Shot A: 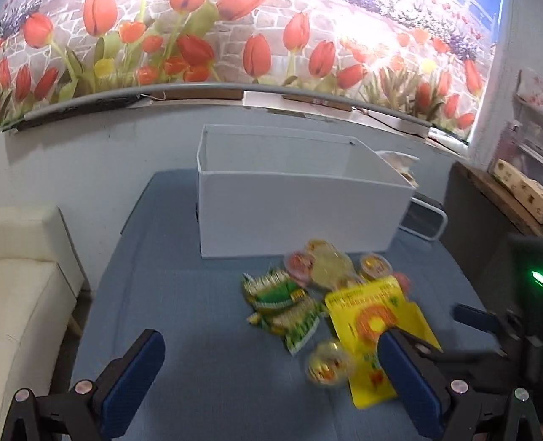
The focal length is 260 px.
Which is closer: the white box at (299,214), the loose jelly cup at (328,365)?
The loose jelly cup, I think.
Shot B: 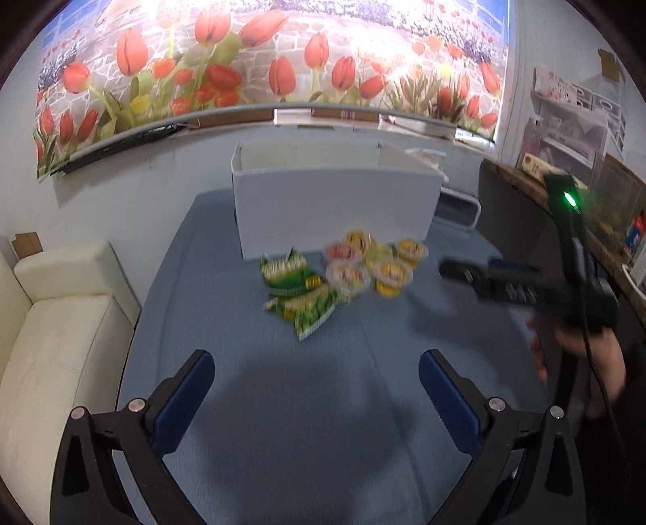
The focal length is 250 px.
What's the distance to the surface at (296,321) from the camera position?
About 23 cm from the camera.
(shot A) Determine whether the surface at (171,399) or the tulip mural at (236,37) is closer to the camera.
That's the surface at (171,399).
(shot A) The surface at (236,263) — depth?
It's roughly 33 cm from the lens.
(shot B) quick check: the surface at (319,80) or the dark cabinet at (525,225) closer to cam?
That would be the surface at (319,80).
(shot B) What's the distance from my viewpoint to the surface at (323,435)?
The camera is 17 cm from the surface at (323,435).
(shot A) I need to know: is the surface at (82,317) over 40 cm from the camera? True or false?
true
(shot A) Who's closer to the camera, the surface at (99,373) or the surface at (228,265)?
Looks like the surface at (99,373).
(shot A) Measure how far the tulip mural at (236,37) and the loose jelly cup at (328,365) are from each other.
roughly 59 cm
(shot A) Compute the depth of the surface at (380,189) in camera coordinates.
The surface at (380,189) sits about 31 cm away.
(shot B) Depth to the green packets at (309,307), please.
I'd estimate 23 cm.
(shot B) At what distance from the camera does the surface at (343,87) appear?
I'd say 46 cm.
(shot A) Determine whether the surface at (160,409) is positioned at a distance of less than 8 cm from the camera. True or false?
false
